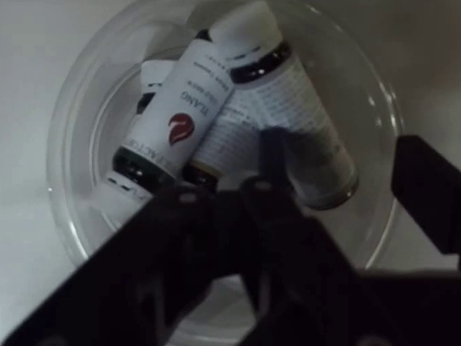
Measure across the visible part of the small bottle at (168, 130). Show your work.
Real size ≈ 5.1 cm
Edges: (135, 184), (216, 53)
Apparent size = √((216 - 135)² + (184 - 53)²) = 154 px
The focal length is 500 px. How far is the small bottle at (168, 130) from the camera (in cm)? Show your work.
Depth = focal length · real size / apparent size = 500 · 5.1 / 154 = 16.6 cm
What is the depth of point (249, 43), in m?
0.157
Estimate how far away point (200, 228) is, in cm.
11.3
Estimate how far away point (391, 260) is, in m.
0.246
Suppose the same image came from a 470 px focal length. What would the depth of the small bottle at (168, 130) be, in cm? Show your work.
Depth = focal length · real size / apparent size = 470 · 5.1 / 154 = 15.6 cm
